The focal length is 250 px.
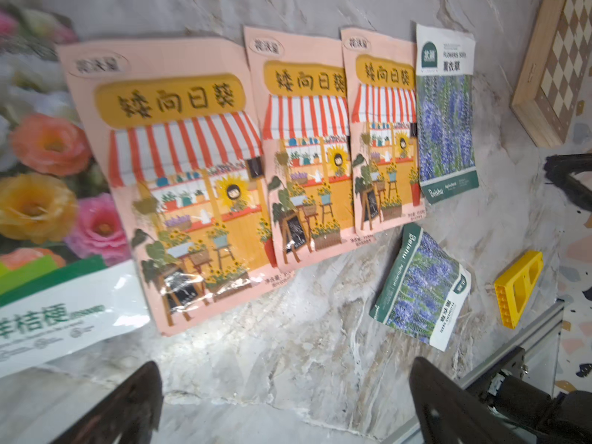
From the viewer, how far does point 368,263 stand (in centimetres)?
26.3

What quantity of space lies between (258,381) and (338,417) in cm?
11.6

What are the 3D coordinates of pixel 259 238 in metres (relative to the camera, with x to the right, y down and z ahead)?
(-0.030, 0.013, 0.195)

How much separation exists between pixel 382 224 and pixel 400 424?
0.253 metres

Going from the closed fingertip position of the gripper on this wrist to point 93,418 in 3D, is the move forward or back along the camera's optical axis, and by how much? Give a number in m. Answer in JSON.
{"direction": "back", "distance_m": 0.031}

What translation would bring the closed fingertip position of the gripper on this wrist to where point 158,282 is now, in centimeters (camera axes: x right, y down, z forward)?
(-8.9, -1.6, 6.9)

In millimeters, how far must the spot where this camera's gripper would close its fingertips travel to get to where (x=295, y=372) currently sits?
157

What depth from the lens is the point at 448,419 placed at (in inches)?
2.84

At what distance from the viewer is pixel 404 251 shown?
283 mm

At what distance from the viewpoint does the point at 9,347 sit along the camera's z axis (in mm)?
129

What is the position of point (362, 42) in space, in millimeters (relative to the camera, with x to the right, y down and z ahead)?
(59, -151, 232)

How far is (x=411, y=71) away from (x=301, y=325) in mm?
263

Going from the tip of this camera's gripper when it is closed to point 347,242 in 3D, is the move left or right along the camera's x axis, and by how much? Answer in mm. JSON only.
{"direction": "right", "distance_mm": 52}

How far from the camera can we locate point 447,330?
0.347 m

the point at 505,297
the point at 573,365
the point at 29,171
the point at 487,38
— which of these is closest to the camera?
the point at 29,171

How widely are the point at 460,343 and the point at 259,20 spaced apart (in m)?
0.448

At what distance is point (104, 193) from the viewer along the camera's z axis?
14.4cm

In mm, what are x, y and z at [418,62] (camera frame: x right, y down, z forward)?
(126, -155, 270)

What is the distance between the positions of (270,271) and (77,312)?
0.411ft

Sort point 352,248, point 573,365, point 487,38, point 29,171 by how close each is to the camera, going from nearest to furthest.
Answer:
point 29,171, point 352,248, point 487,38, point 573,365

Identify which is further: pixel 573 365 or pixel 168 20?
pixel 573 365

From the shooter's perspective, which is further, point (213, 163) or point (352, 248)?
point (352, 248)

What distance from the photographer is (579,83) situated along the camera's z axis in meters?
0.414

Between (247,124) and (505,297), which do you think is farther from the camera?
(505,297)

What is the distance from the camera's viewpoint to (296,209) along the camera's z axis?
210mm

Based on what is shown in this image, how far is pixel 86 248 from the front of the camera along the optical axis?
14.2cm

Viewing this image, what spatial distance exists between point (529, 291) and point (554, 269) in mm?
157
